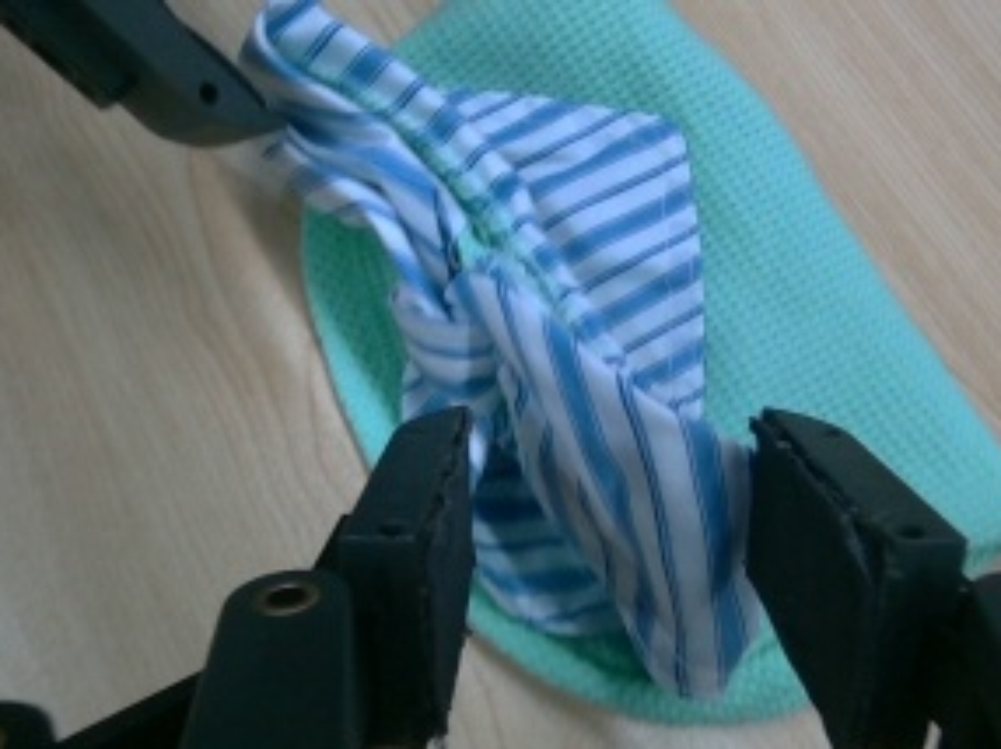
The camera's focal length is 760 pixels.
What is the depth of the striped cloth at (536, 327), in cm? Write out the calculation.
Actual size ≈ 6.8 cm
Endpoints: (402, 394), (697, 247)
Size in the image = √((697 − 402)² + (394 − 247)²) = 330 px
Distance from the camera = focal length × actual size / size in the image = 760 × 6.8 / 330 = 15.7 cm
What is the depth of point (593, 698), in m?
0.144
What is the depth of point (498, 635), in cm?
14.5
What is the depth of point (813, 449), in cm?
8.7
